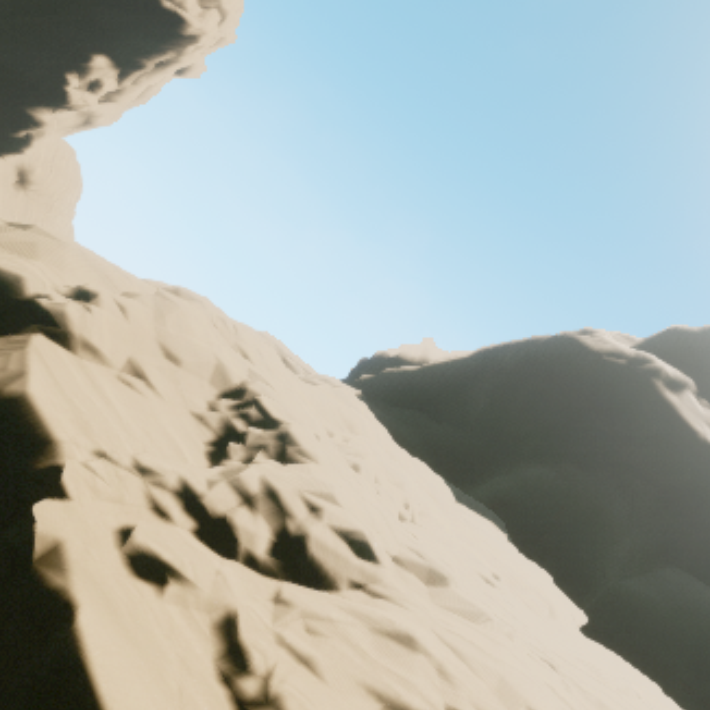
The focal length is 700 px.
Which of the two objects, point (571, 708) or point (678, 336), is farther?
point (678, 336)

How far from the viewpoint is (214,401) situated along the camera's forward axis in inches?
697

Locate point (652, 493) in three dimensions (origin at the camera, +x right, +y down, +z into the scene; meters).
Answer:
(18.35, 8.23, 42.13)

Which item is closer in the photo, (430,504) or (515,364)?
(430,504)

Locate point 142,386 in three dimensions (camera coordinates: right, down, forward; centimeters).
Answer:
(-440, 51, 1615)

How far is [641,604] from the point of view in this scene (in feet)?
118

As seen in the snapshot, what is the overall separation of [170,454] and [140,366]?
2.74 metres

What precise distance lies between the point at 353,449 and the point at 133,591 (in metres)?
10.5

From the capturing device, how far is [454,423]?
166 feet

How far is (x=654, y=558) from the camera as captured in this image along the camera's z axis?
42.2 metres

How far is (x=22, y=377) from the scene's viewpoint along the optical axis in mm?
13492

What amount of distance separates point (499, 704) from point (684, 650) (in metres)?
27.8

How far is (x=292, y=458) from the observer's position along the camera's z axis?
16.6 m

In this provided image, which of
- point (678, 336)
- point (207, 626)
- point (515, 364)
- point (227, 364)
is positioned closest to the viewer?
point (207, 626)

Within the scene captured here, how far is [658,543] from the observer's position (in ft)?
142

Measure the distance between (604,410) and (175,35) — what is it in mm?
48134

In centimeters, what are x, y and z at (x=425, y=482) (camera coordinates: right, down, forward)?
(305, 481, 2864)

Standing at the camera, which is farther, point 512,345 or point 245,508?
point 512,345

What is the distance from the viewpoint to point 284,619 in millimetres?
11983

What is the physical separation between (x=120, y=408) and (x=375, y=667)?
6929 millimetres

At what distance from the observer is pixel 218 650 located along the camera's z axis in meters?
11.0

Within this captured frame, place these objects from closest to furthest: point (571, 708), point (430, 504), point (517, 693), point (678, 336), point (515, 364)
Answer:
point (517, 693) → point (571, 708) → point (430, 504) → point (515, 364) → point (678, 336)

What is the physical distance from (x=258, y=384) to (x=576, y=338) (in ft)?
124
